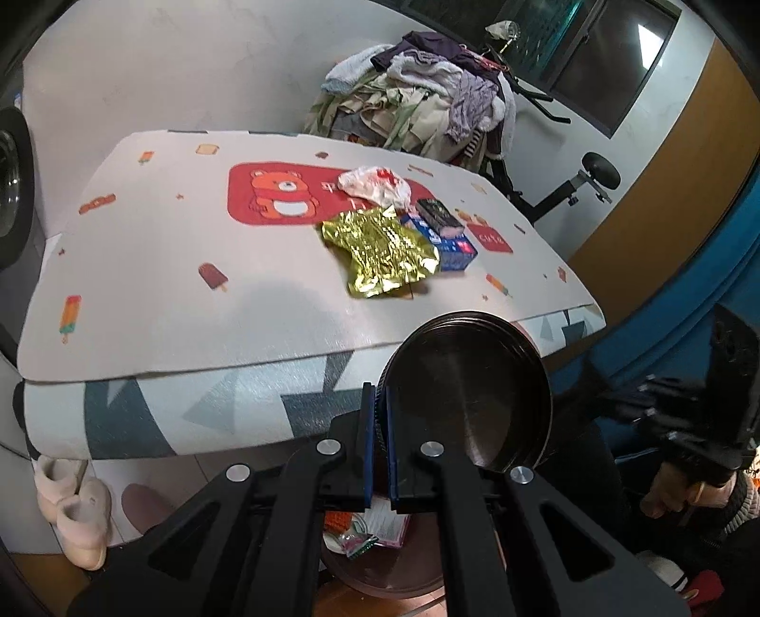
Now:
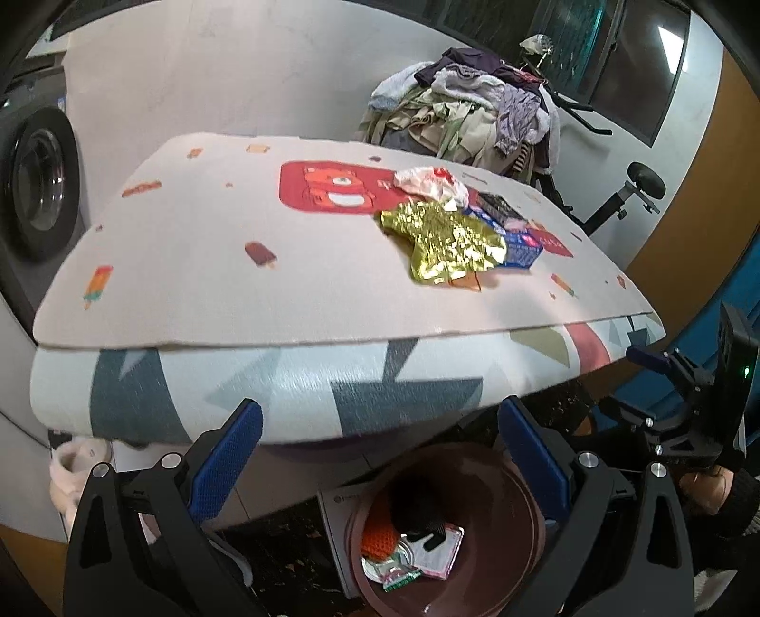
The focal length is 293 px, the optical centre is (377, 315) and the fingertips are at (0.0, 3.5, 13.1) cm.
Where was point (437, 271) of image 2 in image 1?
[372, 284]
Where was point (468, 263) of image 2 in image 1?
[402, 274]
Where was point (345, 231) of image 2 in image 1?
[289, 245]
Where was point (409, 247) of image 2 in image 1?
[347, 259]
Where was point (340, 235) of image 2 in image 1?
[284, 249]
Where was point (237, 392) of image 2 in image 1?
[207, 410]
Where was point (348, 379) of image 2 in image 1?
[295, 391]
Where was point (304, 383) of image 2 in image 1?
[260, 397]
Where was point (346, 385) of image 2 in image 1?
[294, 396]
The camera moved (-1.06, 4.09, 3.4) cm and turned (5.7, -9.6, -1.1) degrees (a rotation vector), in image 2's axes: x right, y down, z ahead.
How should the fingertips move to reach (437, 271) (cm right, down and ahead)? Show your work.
In image 1: (372, 284)
Lens distortion: small
Corrected for the turn = (372, 284) rotated by (-5.7, 9.6, 1.1) degrees = (422, 314)
Parallax in y = 314 - 271 = 43 px
Pixels from centre = 314 - 315 = -1 px
Depth = (focal length * move down - pixels from centre * move ahead) / parallax = (293 * 4.09 - (-1) * 3.4) / 43 = (1198.37 - (-3.4)) / 43 = 1201.77 / 43 = 27.9 cm
Right of the camera = (x - centre x) * depth / focal length = (437 - 377) * 27.9 / 293 = 5.7 cm
Down from the camera = (y - centre y) * depth / focal length = (271 - 315) * 27.9 / 293 = -4.2 cm
From the fingertips = (right, down, depth) - fingertips = (5.7, -4.2, 27.9) - (0.0, 3.5, 13.1) = (5.7, -7.7, 14.8) cm
Is that point where the fingertips would close? no
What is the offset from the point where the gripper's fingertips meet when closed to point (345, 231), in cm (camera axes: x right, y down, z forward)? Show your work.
In image 1: (289, 245)
Lens distortion: small
Corrected for the turn = (289, 245) rotated by (-5.7, 9.6, 1.1) degrees = (343, 276)
Parallax in y = 276 - 231 = 45 px
Pixels from centre = 276 - 315 = -39 px
Depth = (focal length * move down - pixels from centre * move ahead) / parallax = (293 * 4.09 - (-39) * 3.4) / 45 = (1198.37 - (-132.6)) / 45 = 1330.97 / 45 = 29.6 cm
Right of the camera: about -3.4 cm
Down from the camera: about -8.7 cm
From the fingertips = (right, down, depth) - fingertips = (-3.4, -8.7, 29.6) - (0.0, 3.5, 13.1) = (-3.4, -12.2, 16.5) cm
Is that point where the fingertips would close? no
